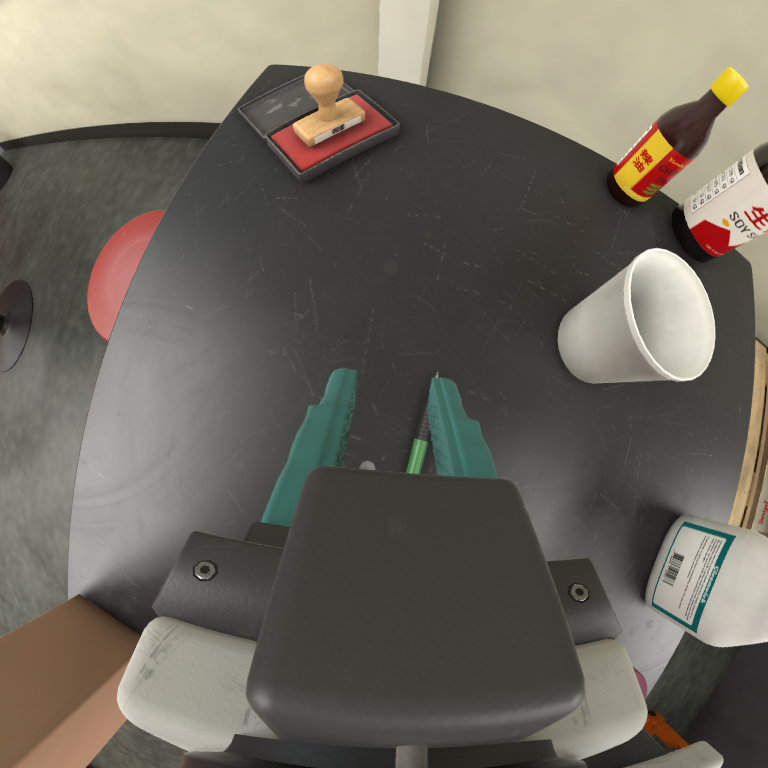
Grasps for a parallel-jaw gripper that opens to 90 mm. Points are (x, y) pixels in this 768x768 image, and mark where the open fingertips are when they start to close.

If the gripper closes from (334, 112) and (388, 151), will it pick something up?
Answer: No

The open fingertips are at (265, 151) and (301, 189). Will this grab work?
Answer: No

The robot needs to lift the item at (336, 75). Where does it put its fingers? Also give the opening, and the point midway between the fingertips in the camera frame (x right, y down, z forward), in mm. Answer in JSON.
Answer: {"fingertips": [[295, 112], [355, 80]], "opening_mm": 63, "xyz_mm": [-48, -240, 232]}

